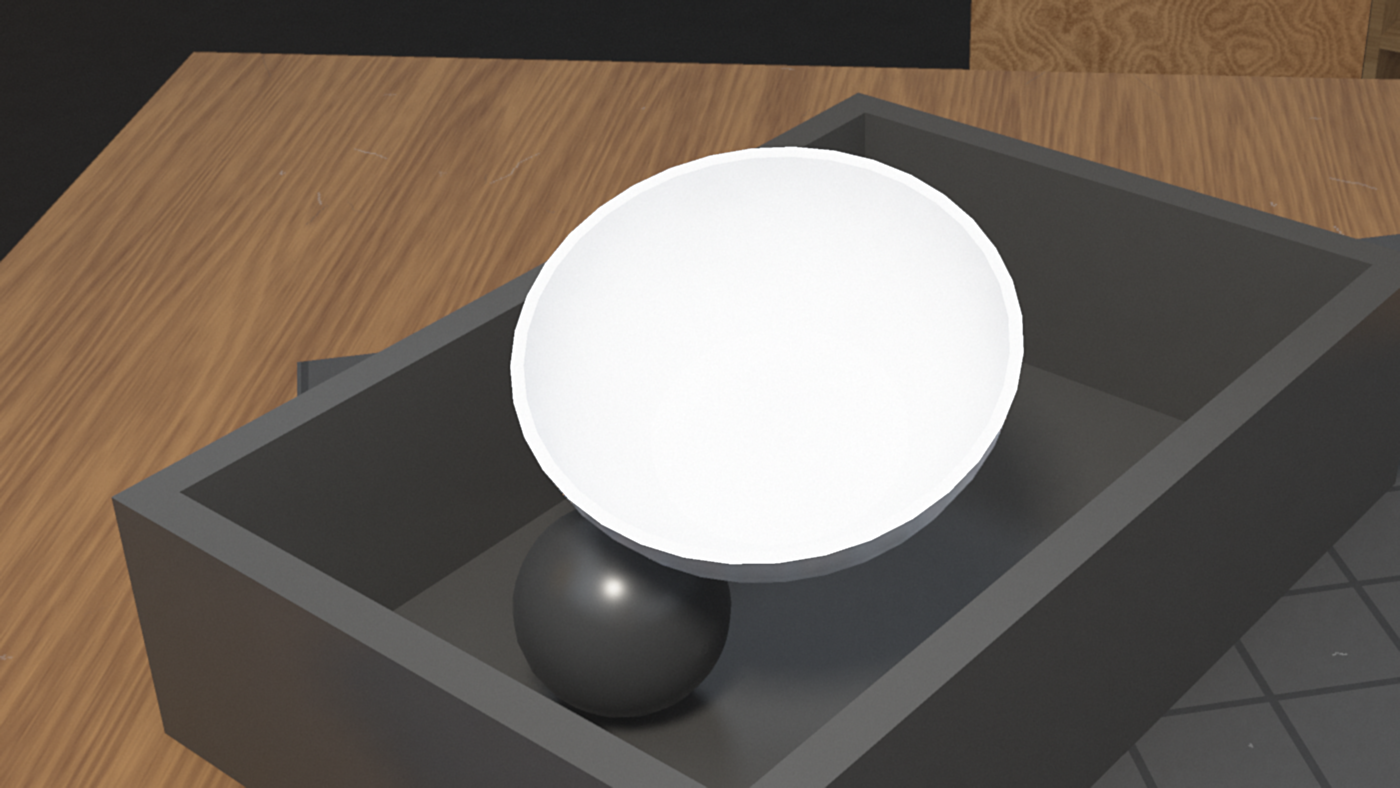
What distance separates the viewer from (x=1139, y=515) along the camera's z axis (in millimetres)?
490

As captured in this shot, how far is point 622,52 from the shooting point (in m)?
2.980

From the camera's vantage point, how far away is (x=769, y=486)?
534mm

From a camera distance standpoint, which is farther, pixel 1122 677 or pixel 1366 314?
pixel 1366 314

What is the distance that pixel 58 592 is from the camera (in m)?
0.609

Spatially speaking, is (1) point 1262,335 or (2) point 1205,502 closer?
(2) point 1205,502

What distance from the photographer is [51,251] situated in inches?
31.25

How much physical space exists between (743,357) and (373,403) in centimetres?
9.8

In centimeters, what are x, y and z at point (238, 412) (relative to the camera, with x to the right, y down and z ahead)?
(-15.1, 0.6, 68.9)

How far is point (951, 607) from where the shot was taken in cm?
58.0

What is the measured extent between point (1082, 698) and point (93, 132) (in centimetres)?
252.4

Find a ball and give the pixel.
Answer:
[615, 622]

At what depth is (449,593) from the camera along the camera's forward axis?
59.5 cm

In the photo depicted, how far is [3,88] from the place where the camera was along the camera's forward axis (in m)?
2.961

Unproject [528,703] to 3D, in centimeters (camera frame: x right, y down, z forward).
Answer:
(-3.6, 6.5, 44.1)

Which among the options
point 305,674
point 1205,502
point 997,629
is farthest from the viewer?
point 1205,502

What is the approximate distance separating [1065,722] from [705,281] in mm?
150

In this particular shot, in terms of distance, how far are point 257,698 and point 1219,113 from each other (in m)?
0.507
